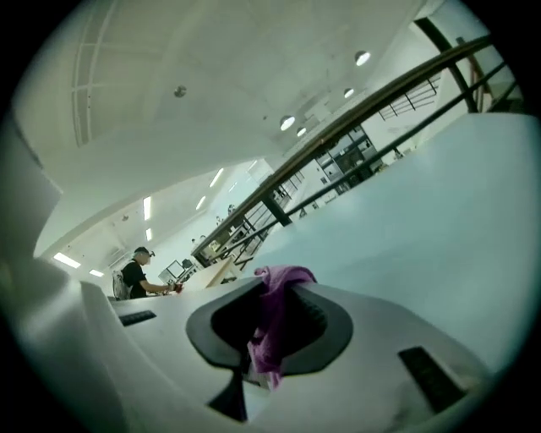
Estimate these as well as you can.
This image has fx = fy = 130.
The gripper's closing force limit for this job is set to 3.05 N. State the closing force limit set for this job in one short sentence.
The closing force limit is 3.05 N.

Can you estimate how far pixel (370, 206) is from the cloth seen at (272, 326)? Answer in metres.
About 0.40 metres, straight-line.

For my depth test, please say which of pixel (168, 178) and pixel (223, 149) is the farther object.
I'd go with pixel (223, 149).

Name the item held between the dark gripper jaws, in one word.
Cloth

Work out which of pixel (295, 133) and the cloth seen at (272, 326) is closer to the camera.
Closer: the cloth seen at (272, 326)

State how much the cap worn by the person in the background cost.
Can't tell from the photo.

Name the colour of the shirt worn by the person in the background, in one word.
Black

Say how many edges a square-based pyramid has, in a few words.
It has eight edges.

